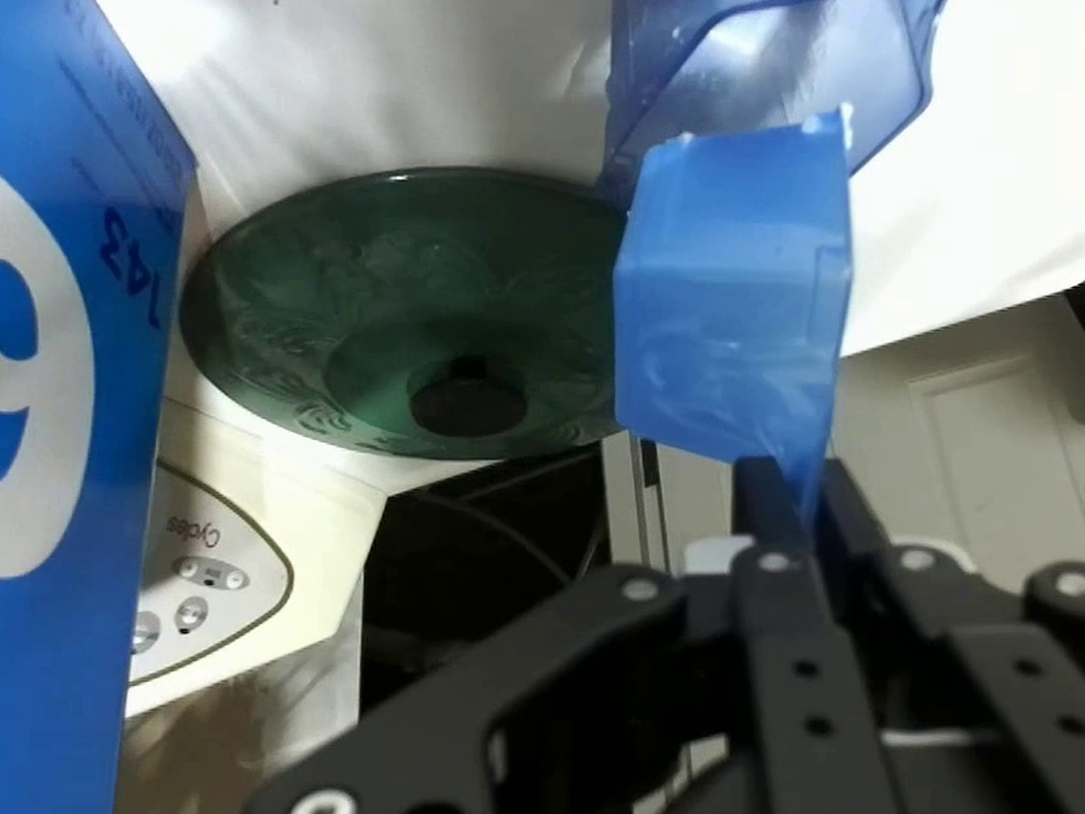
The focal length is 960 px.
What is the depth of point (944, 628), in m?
0.11
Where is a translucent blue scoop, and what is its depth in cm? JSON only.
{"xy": [734, 304], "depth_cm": 16.0}
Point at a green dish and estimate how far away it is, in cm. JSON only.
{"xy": [394, 276], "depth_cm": 36.8}
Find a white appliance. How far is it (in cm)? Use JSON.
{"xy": [406, 67], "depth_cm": 30.2}
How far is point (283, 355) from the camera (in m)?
0.41
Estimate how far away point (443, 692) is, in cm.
10.0
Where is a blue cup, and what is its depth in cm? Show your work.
Pixel: (799, 67)
Endpoints: (611, 64), (929, 64)
Size in the image = 929 - 611 = 318 px
Actual size ≈ 8.0 cm
Distance = focal length × actual size / size in the image = 960 × 8.0 / 318 = 24.2 cm
